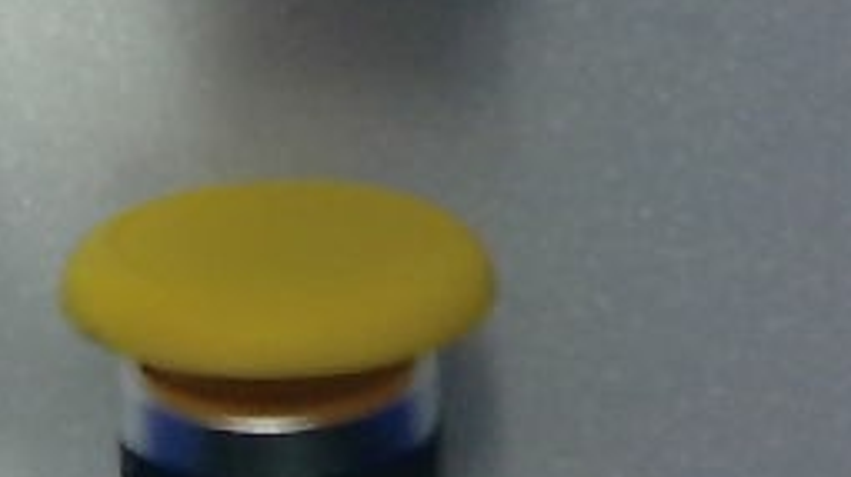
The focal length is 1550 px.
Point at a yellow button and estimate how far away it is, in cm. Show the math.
Location: (265, 278)
Endpoints: (65, 280), (492, 280)
Size in pixels = 492 - 65 = 427 px
Real size ≈ 3.9 cm
Depth = focal length × real size / size in pixels = 1550 × 3.9 / 427 = 14.2 cm
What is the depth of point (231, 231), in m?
0.14
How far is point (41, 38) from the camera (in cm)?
15.8
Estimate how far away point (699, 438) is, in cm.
16.2
